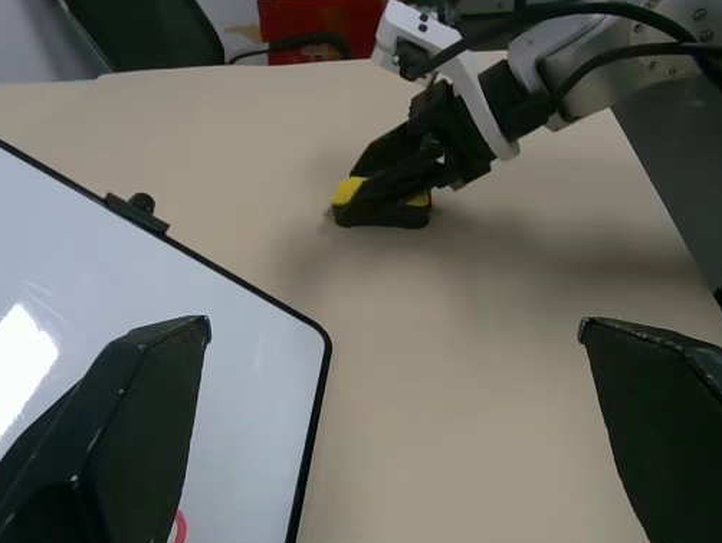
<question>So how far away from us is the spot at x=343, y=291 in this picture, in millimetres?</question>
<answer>347 millimetres.</answer>
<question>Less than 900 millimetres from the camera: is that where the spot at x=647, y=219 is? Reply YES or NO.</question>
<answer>YES.</answer>
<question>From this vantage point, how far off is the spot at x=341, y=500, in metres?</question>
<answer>0.237 metres.</answer>
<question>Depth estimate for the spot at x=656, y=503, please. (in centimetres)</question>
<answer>8.0 centimetres.</answer>
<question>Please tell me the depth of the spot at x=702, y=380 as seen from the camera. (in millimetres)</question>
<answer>70 millimetres.</answer>
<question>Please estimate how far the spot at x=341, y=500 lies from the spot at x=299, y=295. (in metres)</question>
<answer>0.141 metres.</answer>
